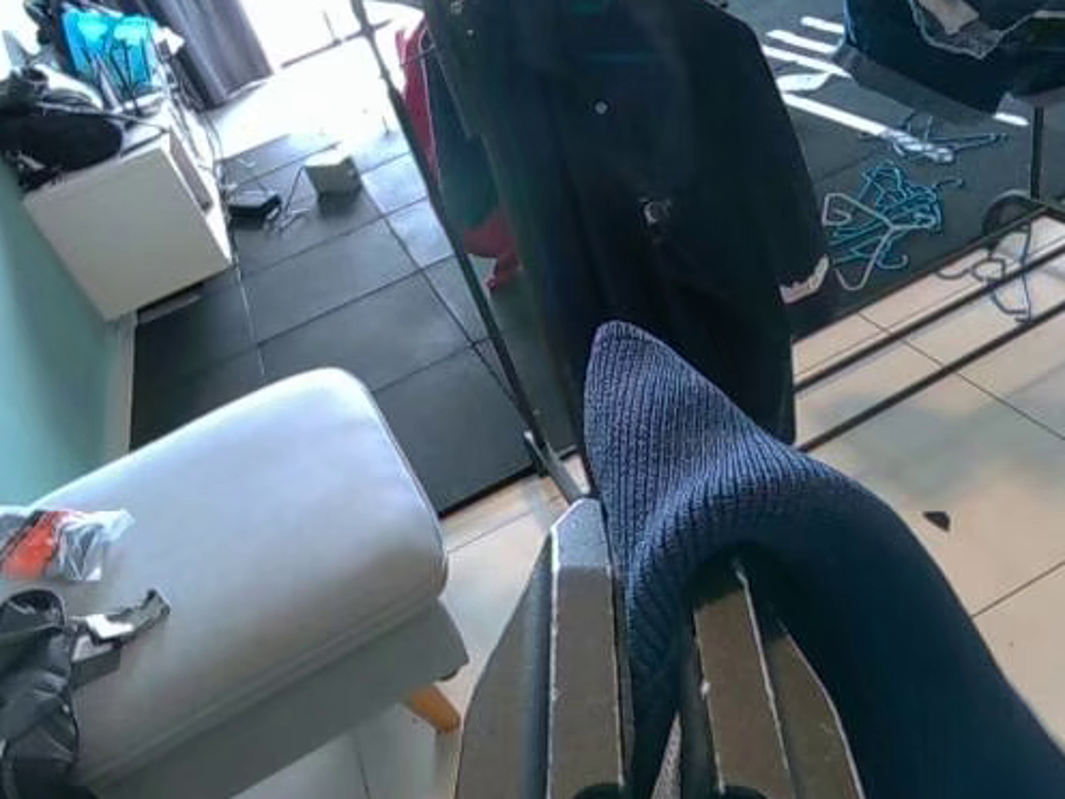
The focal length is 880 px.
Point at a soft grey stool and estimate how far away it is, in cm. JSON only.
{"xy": [288, 538], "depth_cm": 91.6}
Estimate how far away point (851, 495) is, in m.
0.085
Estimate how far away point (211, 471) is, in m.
1.034
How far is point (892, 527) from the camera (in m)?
0.087
